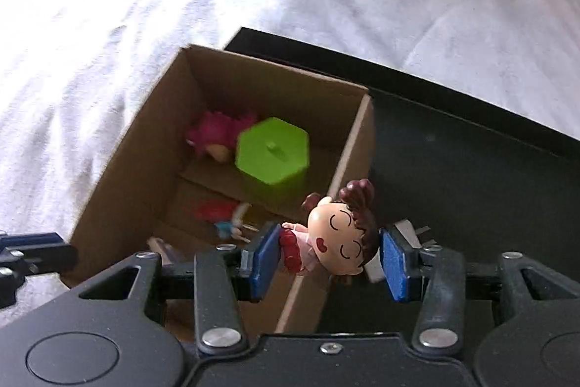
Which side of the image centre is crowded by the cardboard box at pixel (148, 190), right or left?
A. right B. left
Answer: B.
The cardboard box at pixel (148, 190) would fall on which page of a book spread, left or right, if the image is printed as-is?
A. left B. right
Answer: A.
